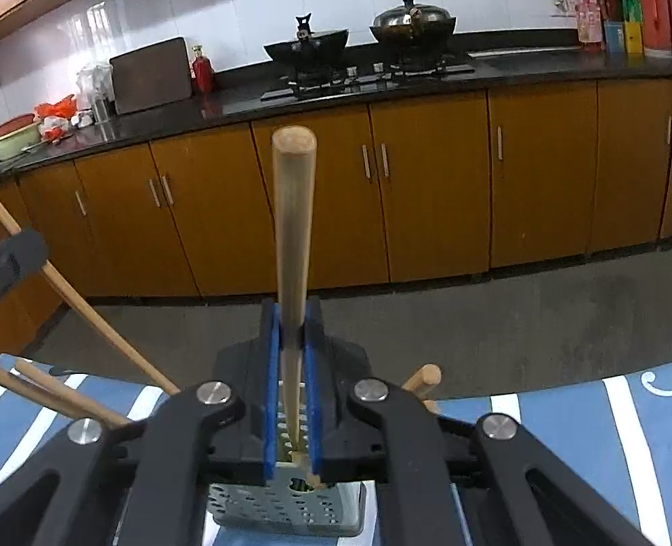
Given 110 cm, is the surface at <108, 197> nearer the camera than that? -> no
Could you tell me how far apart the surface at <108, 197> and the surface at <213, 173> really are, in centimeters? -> approx. 47.4 cm
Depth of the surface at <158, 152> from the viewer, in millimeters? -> approx. 1306 mm
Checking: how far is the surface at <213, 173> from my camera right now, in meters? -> approx. 1.342 m
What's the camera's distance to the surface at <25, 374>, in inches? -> approx. 5.6 in
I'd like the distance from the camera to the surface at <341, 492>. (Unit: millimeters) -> approx. 244 mm
